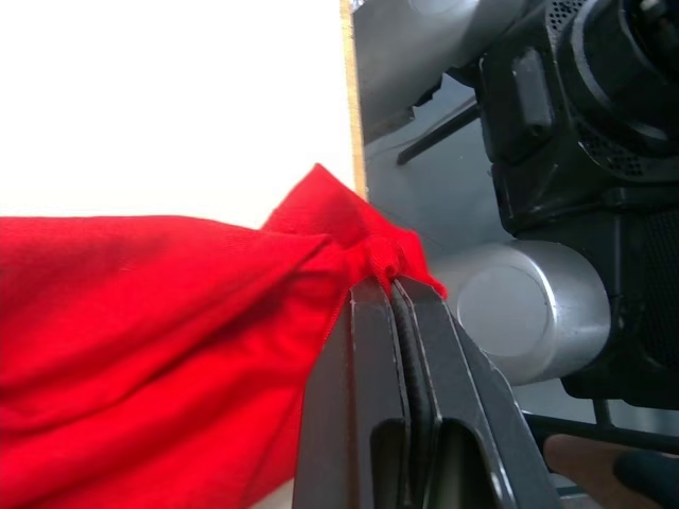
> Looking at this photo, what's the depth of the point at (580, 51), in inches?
around 9.8in
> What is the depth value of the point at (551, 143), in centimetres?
around 26.6cm
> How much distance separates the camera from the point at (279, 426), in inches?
around 4.1in
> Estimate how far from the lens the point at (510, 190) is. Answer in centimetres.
around 30.4cm
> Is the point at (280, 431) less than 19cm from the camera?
yes
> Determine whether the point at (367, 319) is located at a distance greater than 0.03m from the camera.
yes
